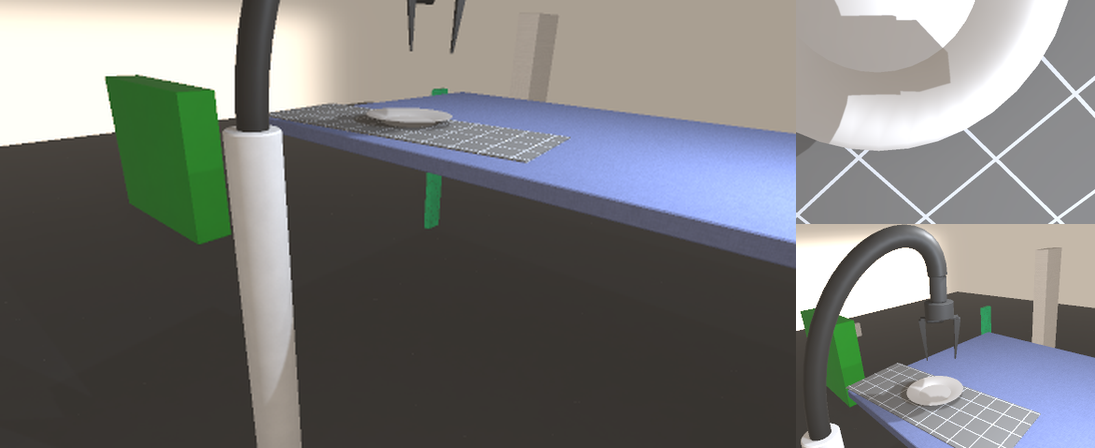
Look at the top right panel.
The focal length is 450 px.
| the spot at pixel <1071, 183> depth | 25.7cm |
| estimated depth of the plate near <876, 37> | 21.7cm |
| depth to the spot at pixel <925, 122> | 22.3cm |
| the spot at pixel <909, 86> distance from lens | 22.2cm |
